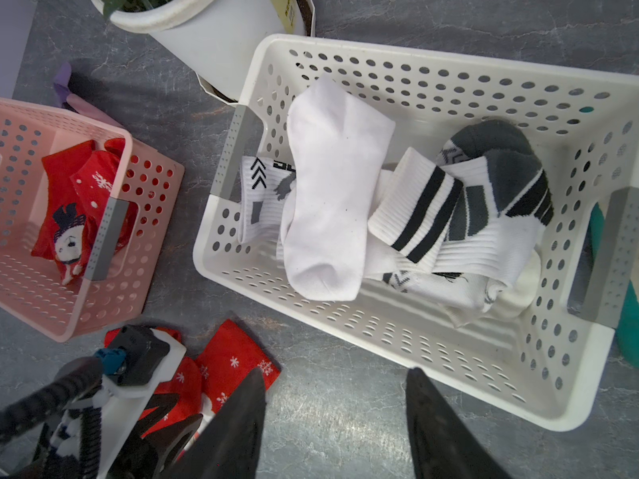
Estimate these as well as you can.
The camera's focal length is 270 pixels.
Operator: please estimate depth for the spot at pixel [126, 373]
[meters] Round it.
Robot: 0.20 meters
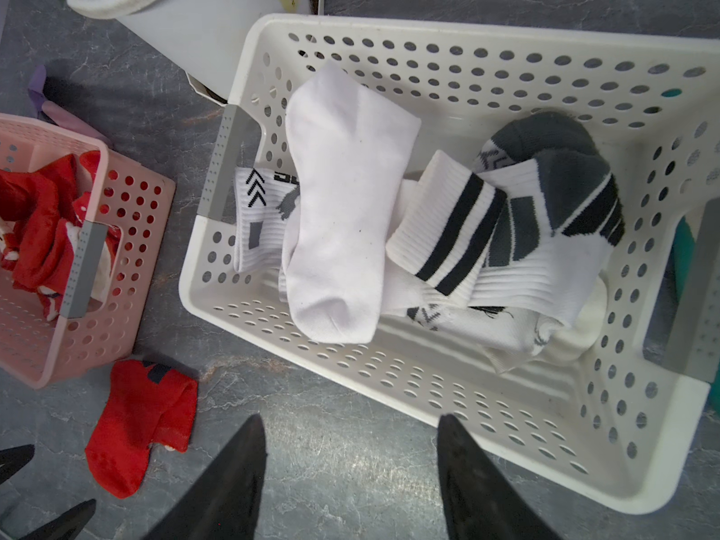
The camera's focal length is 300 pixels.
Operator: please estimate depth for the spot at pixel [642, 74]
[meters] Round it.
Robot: 0.16 meters
